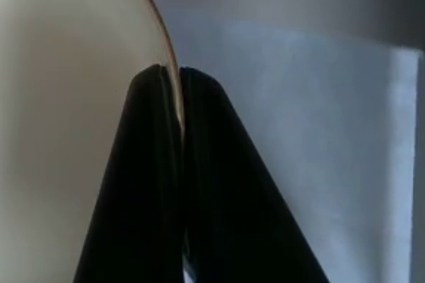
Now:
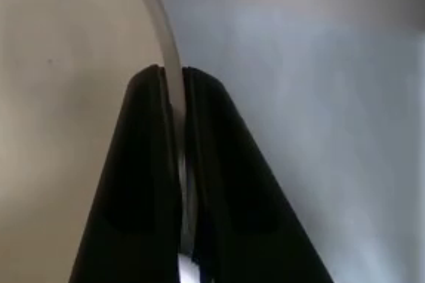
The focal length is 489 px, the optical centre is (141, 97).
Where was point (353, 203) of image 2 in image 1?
[324, 196]
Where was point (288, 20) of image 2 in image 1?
[259, 27]
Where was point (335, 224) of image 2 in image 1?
[307, 214]
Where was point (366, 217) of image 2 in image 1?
[335, 209]
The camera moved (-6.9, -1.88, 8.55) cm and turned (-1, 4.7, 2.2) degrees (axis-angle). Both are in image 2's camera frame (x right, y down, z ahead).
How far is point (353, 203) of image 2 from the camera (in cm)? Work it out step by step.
Match in image 1: (324, 196)
Lens distortion: small
With the camera's turn undone = (324, 196) rotated by (1, -4.7, -2.2) degrees = (282, 178)
Parallax in x = 282 − 353 = -71 px
Pixels from centre = 282 − 141 = 141 px
Depth = (focal length × move right − pixels from centre × move ahead) / parallax = (489 × (-6.9) − 141 × 8.55) / (-71) = (-3374.1 − 1205.55) / (-71) = -4579.65 / (-71) = 64.5 cm
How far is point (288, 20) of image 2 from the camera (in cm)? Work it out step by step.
Match in image 1: (259, 27)
Lens distortion: small
With the camera's turn undone = (259, 27) rotated by (1, -4.7, -2.2) degrees = (215, 16)
Parallax in x = 215 − 288 = -73 px
Pixels from centre = 215 − 141 = 74 px
Depth = (focal length × move right − pixels from centre × move ahead) / parallax = (489 × (-6.9) − 74 × 8.55) / (-73) = (-3374.1 − 632.7) / (-73) = -4006.8 / (-73) = 54.9 cm
